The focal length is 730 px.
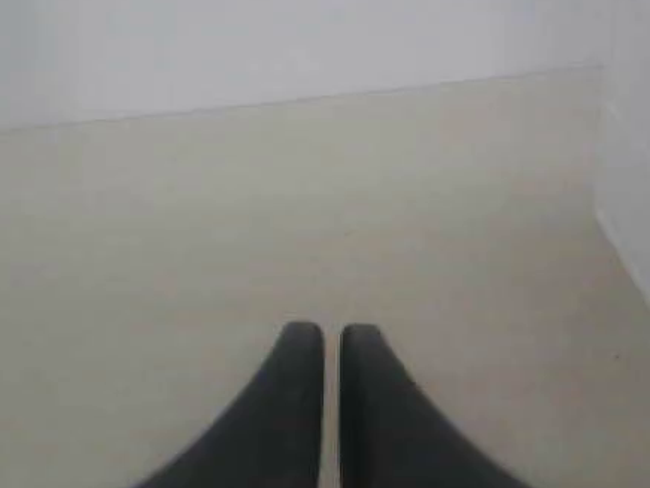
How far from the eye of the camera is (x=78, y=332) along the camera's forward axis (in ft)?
1.341

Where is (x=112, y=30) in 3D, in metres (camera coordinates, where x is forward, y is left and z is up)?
(0.596, 0.173, 0.174)

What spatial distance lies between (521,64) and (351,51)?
14.9cm

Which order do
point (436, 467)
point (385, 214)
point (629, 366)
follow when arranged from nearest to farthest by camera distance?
point (436, 467) < point (629, 366) < point (385, 214)

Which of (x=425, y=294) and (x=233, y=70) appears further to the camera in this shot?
(x=233, y=70)

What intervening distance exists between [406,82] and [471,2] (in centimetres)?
8.6

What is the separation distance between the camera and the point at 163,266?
45.2 cm

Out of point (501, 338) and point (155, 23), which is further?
point (155, 23)

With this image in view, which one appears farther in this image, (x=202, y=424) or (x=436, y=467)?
(x=202, y=424)

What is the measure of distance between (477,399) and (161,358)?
0.160 metres

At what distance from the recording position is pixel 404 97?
2.028 ft

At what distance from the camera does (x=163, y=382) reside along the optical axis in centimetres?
36.9

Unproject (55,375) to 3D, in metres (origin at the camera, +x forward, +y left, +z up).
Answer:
(0.383, 0.136, -0.066)

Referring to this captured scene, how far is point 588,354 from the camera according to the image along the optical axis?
1.146 ft

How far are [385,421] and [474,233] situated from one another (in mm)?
369

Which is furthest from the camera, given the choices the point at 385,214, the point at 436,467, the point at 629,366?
the point at 385,214

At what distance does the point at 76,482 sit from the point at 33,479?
20 mm

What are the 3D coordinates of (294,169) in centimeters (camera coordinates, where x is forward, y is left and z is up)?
(53.6, 2.2, 5.5)

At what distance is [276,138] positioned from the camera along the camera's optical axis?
0.584m

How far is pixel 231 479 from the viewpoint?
71 millimetres

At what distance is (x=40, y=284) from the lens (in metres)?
0.452

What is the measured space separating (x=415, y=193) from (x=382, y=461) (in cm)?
42.1

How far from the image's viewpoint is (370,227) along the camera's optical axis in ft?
1.517
